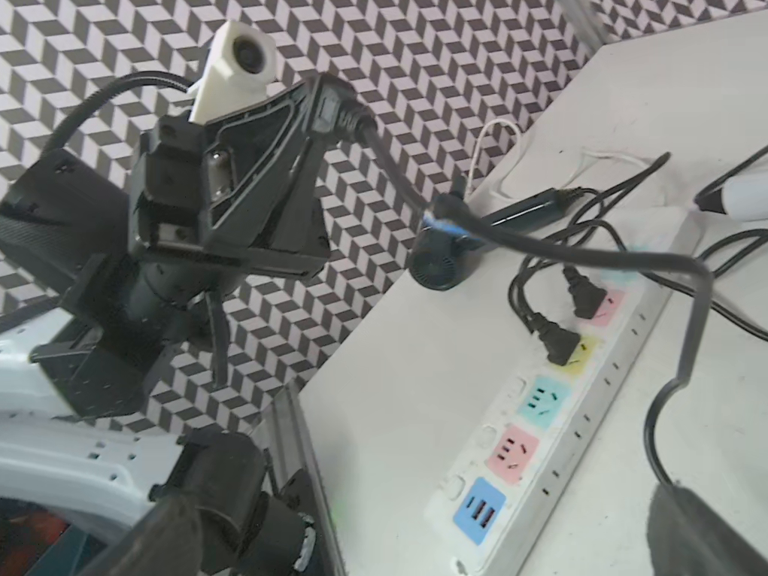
1. How far is the plug at (359,122) laterally from where the fingertips are in metres?
Roughly 0.023 metres left.
2. Along the line the hand is pointing, how far ahead of the fingertips does the plug at (359,122) lie in metres?
About 0.164 metres, forward only.
